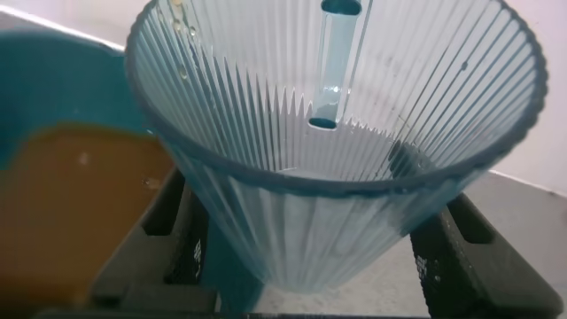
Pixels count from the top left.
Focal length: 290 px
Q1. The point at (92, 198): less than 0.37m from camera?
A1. yep

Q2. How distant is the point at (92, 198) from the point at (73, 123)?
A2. 0.070m

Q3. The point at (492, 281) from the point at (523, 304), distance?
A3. 0.007m

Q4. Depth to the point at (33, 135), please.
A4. 0.228m

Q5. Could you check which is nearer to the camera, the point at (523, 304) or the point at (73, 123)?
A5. the point at (523, 304)

